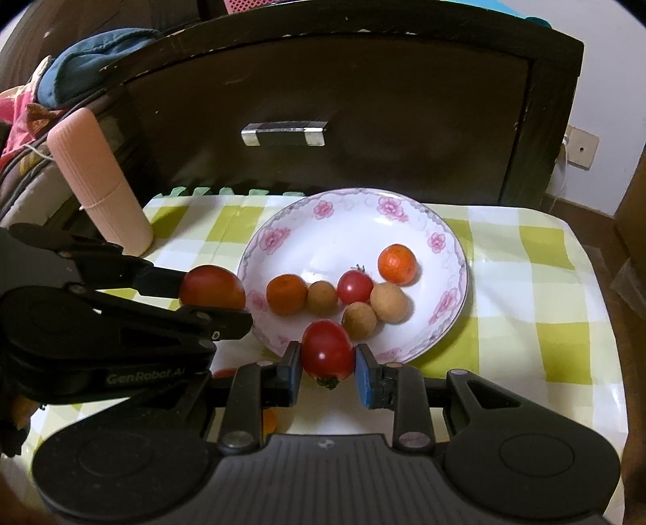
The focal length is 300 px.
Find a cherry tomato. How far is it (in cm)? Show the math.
Position in the image: (355, 286)
Edges: (336, 287), (373, 287)
Size in pixels = 373 - 336 = 37 px
Real size ≈ 2.8 cm
Distance = focal length · real size / size in pixels = 300 · 2.8 / 37 = 22.7 cm
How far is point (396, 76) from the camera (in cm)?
20.9
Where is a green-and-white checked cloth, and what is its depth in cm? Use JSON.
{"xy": [525, 291], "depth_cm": 22.3}
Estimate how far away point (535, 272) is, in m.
0.23
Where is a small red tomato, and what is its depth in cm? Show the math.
Position in the image: (327, 349)
Edges: (307, 328), (346, 378)
Size in pixels = √((346 - 307)² + (378 - 328)²) = 63 px
Real size ≈ 3.0 cm
Distance = focal length · real size / size in pixels = 300 · 3.0 / 63 = 14.3 cm
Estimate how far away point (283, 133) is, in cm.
26.9
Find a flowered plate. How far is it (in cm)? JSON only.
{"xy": [355, 214], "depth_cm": 28.7}
